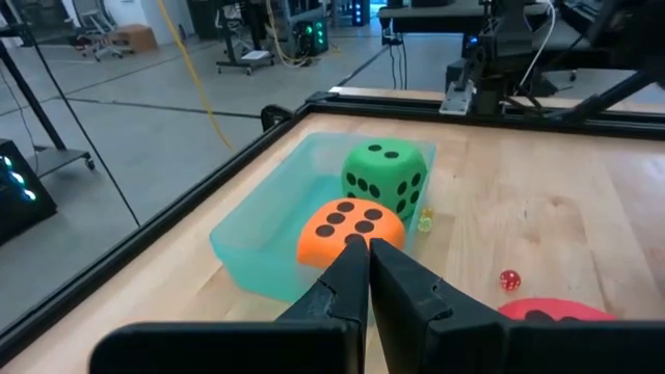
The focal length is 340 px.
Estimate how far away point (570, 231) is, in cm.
38.8
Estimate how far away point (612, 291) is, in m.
0.32
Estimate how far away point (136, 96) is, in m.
3.80
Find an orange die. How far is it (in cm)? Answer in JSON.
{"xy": [348, 229], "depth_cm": 29.7}
